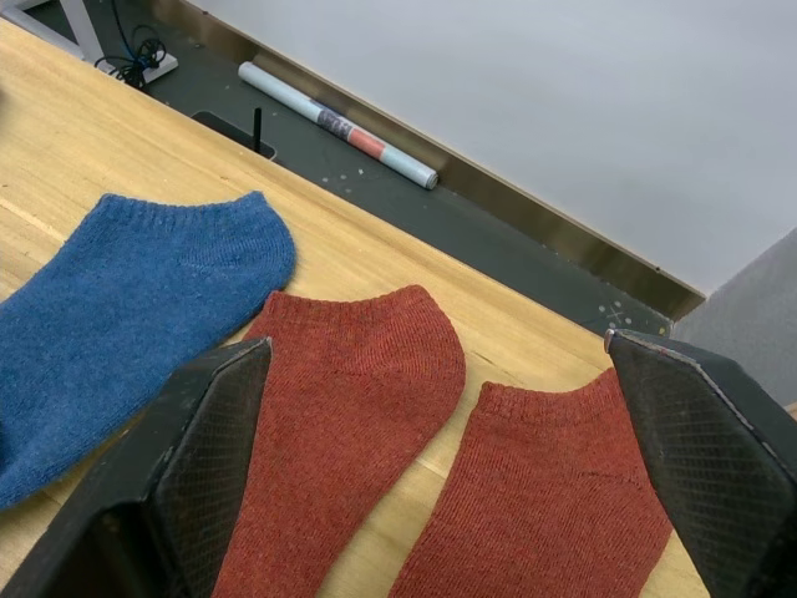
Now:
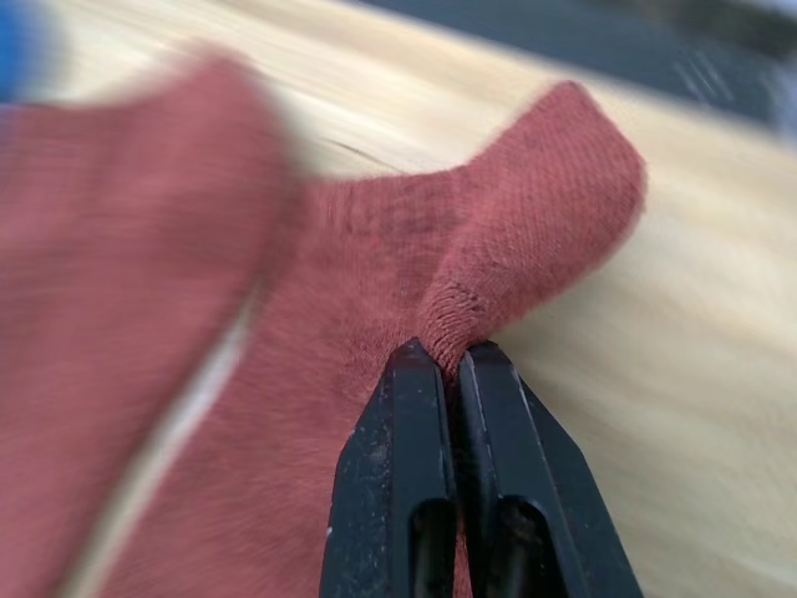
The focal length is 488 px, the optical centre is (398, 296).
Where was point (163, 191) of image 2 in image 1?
[357, 361]
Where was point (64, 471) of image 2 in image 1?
[284, 540]
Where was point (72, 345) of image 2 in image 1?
[288, 453]
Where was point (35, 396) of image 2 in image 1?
[261, 485]
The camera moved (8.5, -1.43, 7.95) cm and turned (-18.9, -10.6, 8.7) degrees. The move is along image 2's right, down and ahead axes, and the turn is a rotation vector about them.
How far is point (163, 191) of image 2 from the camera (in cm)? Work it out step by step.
Same point in image 1: (357, 361)
Lens distortion: small
With the camera's turn undone = (357, 361) rotated by (18.9, 10.6, -8.7) degrees = (446, 197)
Shift in x = 446 − 163 = 283 px
Pixels from centre = 446 − 398 = 48 px
Depth = (focal length × move right − pixels from centre × move ahead) ÷ shift = (488 × 8.5 − 48 × 7.95) ÷ 283 = (4148 − 381.6) ÷ 283 = 3766.4 ÷ 283 = 13.3 cm
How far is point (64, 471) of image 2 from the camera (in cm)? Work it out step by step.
Same point in image 1: (284, 540)
Lens distortion: small
With the camera's turn undone = (284, 540) rotated by (18.9, 10.6, -8.7) degrees = (405, 365)
Shift in x = 405 − 64 = 341 px
Pixels from centre = 405 − 398 = 7 px
Depth = (focal length × move right − pixels from centre × move ahead) ÷ shift = (488 × 8.5 − 7 × 7.95) ÷ 341 = (4148 − 55.65) ÷ 341 = 4092.35 ÷ 341 = 12.0 cm
